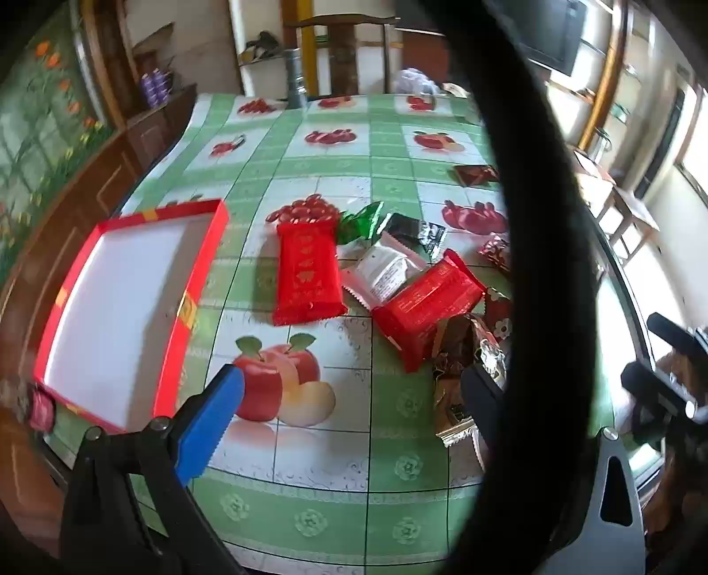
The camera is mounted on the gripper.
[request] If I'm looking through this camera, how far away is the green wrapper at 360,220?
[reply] 25.3 cm.
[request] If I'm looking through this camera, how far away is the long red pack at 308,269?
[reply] 23.8 cm.
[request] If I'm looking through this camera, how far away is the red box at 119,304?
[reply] 22.7 cm.
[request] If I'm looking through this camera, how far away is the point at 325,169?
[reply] 34.9 cm.
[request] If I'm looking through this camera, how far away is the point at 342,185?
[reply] 32.7 cm.
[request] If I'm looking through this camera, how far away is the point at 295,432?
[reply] 17.8 cm.
